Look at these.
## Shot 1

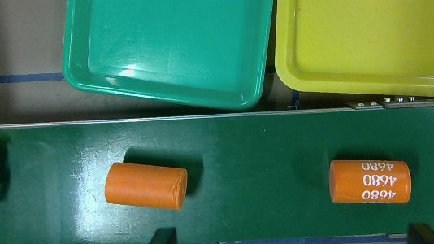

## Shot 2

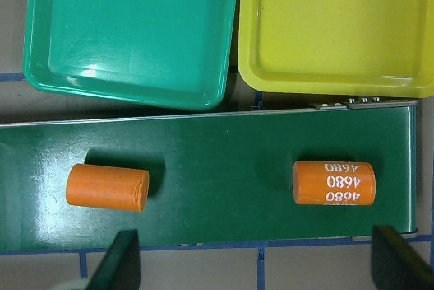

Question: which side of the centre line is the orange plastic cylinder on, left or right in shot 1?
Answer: right

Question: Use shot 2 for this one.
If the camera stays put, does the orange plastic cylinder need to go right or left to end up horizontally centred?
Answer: left

